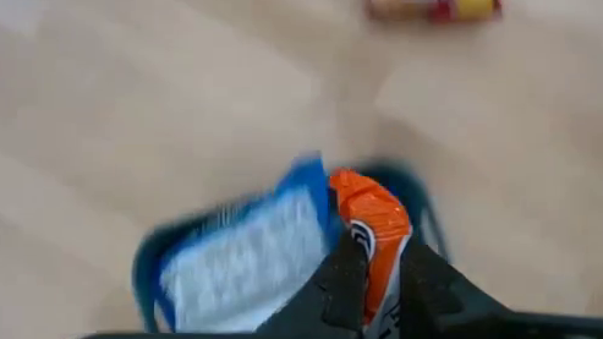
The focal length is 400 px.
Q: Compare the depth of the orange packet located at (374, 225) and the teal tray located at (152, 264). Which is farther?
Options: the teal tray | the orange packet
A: the teal tray
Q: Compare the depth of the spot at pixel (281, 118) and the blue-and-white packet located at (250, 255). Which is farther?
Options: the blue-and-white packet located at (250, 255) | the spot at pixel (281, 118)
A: the spot at pixel (281, 118)
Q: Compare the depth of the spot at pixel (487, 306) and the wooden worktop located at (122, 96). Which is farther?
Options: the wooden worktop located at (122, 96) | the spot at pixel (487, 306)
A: the wooden worktop located at (122, 96)
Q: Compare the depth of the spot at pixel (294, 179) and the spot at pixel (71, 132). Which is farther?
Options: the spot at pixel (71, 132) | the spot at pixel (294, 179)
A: the spot at pixel (71, 132)
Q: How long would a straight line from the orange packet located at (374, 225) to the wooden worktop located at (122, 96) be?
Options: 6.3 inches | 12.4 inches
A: 12.4 inches
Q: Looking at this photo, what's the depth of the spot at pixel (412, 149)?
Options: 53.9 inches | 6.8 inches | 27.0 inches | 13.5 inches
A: 13.5 inches
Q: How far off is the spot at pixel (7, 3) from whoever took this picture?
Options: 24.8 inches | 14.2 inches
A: 14.2 inches
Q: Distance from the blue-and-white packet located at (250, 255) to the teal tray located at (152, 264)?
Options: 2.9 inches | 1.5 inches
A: 2.9 inches
